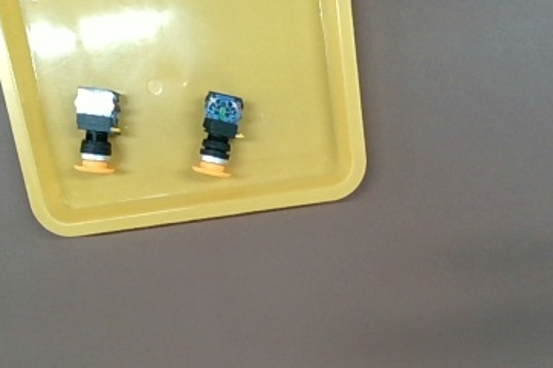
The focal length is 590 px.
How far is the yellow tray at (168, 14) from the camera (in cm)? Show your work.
True size ≈ 33.8 cm
Opposite edges: (4, 98), (354, 48)
Size in the image = sqrt((354 - 4)^2 + (98 - 48)^2) = 354 px
Depth = focal length * true size / size in the image = 590 * 33.8 / 354 = 56.3 cm
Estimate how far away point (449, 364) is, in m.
0.66
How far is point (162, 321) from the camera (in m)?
0.64
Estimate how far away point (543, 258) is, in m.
0.63
